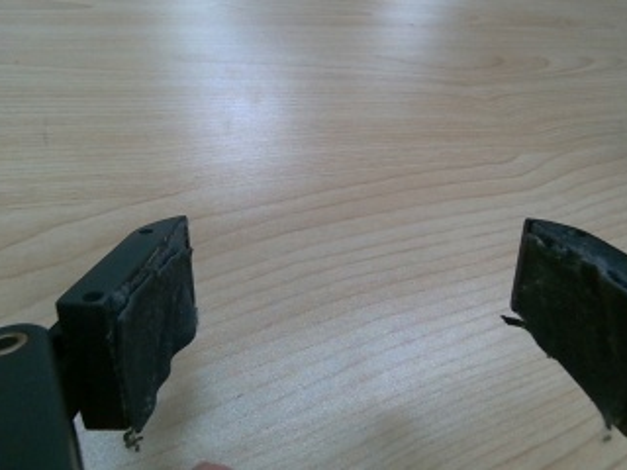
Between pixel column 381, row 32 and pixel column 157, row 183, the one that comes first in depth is pixel column 157, row 183.
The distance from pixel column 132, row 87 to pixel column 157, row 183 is 0.061 m.
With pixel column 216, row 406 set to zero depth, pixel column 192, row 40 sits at 0.112 m.
